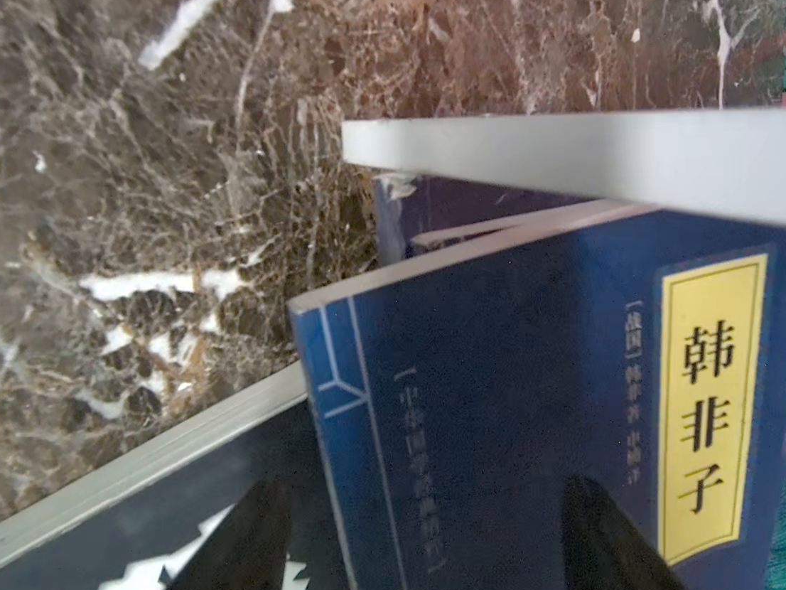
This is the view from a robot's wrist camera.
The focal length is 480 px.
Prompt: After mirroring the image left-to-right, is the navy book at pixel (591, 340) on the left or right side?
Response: left

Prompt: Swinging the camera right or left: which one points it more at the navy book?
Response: right

